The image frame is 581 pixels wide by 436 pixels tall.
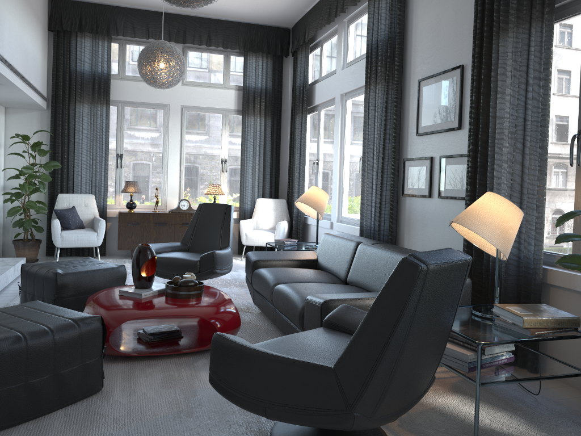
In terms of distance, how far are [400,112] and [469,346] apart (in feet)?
8.54

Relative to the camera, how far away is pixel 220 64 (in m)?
7.18

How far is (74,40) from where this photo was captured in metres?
6.45

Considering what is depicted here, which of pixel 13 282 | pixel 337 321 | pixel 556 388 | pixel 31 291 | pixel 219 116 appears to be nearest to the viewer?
pixel 337 321

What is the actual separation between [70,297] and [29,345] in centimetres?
150

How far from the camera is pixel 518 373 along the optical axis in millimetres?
2181

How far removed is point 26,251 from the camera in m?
5.92

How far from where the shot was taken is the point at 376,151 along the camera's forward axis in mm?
4675

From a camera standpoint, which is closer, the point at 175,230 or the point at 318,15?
the point at 318,15

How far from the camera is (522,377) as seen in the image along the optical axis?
2.14 m

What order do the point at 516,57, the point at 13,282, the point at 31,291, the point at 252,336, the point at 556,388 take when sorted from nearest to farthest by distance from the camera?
the point at 556,388, the point at 516,57, the point at 252,336, the point at 31,291, the point at 13,282

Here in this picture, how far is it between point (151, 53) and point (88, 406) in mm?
3883

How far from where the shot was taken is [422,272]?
1.55 metres

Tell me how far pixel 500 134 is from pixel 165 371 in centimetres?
240

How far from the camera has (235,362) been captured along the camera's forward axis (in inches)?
71.5

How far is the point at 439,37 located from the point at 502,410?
274cm

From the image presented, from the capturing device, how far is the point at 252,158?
720 centimetres

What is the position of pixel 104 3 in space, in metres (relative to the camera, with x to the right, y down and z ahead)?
(-2.42, -2.53, 6.55)

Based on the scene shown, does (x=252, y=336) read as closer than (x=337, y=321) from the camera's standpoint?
No

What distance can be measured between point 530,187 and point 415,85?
169 cm

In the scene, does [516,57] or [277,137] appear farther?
[277,137]

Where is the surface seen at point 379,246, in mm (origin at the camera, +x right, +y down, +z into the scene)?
(604, 332, 3417)

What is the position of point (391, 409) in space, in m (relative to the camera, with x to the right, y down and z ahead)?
(0.35, 0.73, 1.74)
